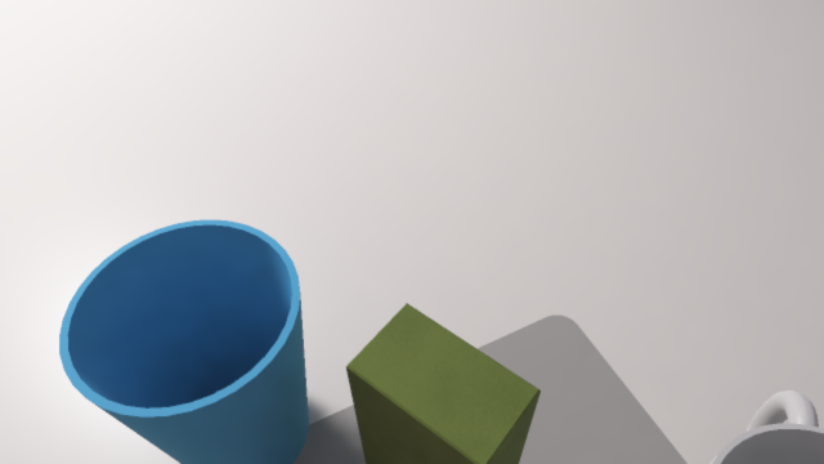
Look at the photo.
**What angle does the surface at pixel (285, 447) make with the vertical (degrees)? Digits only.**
7

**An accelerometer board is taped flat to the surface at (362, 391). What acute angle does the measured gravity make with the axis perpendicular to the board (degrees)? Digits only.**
90

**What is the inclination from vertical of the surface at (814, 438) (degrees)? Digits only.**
1

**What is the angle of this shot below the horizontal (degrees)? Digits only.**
49

